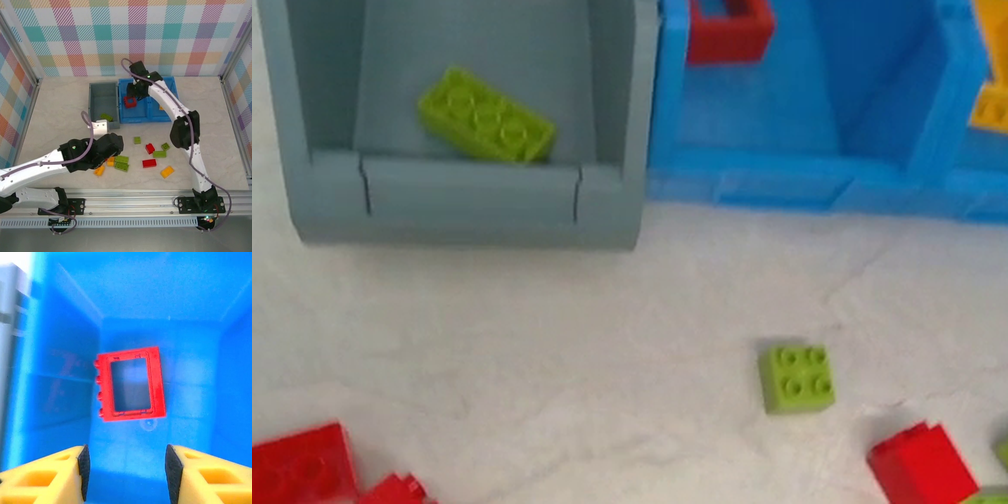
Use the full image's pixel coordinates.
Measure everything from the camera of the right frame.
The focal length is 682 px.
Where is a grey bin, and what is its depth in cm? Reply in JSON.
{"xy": [470, 203], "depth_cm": 30.3}
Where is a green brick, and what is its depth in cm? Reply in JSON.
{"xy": [487, 113], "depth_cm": 35.0}
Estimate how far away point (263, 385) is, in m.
0.304
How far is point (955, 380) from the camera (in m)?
0.392
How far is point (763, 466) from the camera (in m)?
0.346
